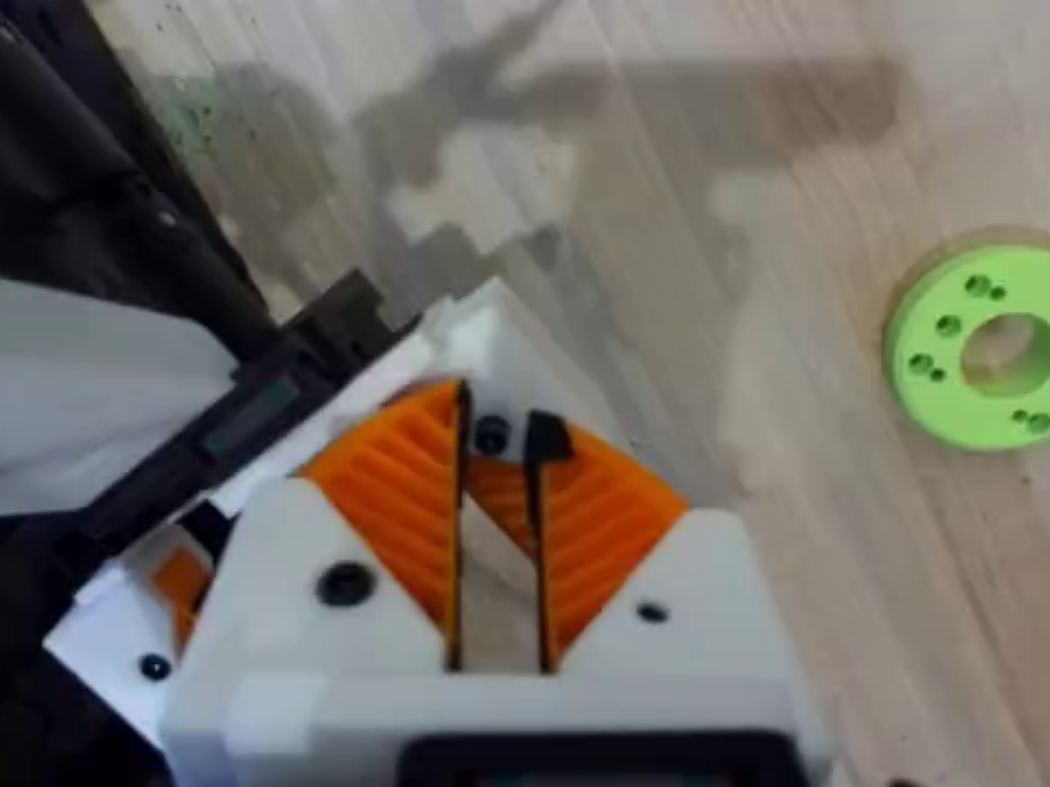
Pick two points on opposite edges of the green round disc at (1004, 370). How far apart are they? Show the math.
Real span ~ 8.9 cm
Endpoints: (1004, 245), (1004, 449)
Span in pixels = 449 - 245 = 204 px
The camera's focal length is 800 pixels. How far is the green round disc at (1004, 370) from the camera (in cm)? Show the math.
Distance = focal length * real span / span in pixels = 800 * 8.9 / 204 = 34.9 cm
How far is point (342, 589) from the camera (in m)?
0.13
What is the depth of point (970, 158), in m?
0.33
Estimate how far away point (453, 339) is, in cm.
19.1
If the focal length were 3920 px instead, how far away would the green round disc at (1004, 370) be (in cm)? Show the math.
Distance = focal length * real span / span in pixels = 3920 * 8.9 / 204 = 171.0 cm
